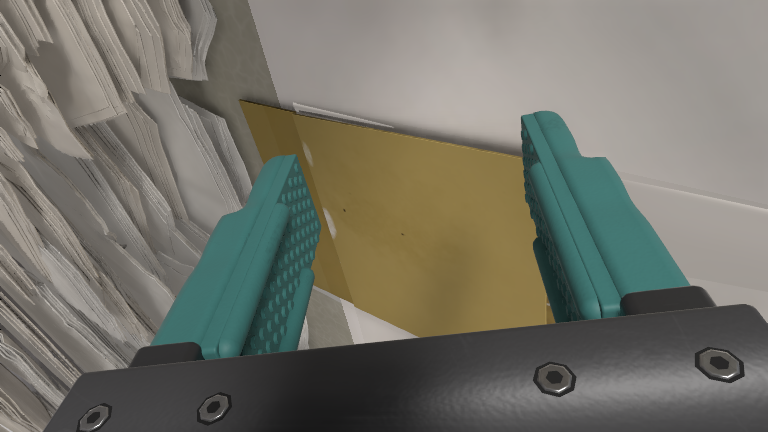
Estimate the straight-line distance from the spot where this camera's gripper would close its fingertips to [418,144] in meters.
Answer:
0.092

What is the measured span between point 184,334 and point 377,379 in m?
0.046

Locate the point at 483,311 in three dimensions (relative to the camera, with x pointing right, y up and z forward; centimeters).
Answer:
(5.9, -5.6, 29.5)

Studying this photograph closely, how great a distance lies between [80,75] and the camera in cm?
28.1

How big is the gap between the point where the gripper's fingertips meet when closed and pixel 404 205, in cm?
12.5

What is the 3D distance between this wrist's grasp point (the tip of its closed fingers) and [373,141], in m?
0.111

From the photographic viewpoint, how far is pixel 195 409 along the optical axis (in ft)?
0.217

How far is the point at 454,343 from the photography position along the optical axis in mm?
66

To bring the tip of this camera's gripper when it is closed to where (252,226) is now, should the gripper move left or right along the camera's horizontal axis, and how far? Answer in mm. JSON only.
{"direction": "left", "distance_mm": 40}

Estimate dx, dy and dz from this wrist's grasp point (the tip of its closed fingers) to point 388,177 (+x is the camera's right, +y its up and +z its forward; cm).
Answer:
(-0.6, 0.8, 11.8)

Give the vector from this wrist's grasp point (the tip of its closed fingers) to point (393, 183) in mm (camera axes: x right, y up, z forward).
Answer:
(-4, 5, 119)

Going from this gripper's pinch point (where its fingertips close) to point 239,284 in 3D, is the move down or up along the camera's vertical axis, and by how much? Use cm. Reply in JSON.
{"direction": "down", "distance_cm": 2.7}

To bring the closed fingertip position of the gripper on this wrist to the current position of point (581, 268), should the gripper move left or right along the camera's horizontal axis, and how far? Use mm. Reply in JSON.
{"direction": "right", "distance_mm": 25}

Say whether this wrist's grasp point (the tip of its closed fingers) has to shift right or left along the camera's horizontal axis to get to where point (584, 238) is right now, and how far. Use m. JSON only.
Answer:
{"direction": "right", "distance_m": 0.028}

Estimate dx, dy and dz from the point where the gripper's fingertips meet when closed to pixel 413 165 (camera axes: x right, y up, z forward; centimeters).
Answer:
(0.6, 1.3, 10.0)

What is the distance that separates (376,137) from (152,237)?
0.288 meters

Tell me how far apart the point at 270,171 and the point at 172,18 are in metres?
0.180

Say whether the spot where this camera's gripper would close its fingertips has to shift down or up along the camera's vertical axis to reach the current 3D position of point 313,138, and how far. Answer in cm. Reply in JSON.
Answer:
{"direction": "up", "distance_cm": 3.2}

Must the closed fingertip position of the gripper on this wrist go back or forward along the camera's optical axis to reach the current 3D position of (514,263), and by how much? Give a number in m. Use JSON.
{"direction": "forward", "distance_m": 0.100}

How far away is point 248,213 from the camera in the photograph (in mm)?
124
